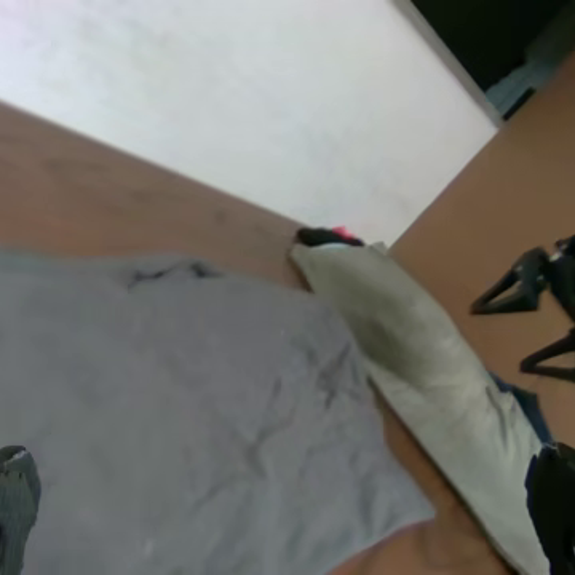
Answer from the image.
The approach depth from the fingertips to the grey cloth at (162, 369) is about 10.2 in.
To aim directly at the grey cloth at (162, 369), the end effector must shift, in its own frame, down.
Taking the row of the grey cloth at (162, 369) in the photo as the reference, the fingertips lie below it.
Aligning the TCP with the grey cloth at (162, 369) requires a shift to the left.
